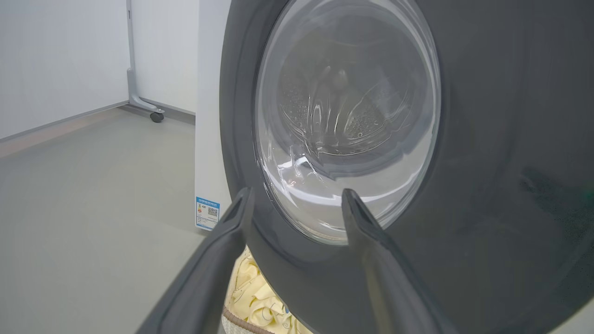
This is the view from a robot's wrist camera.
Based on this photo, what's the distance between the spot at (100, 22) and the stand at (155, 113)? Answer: Approximately 41.7 cm.
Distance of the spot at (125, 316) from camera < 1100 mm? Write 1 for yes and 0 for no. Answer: 1
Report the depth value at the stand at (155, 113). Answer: It's 112.2 cm away.
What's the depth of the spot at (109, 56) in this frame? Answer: About 95.4 cm.
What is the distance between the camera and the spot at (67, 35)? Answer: 76.6 cm from the camera.
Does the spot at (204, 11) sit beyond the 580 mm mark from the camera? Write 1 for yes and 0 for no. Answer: 0
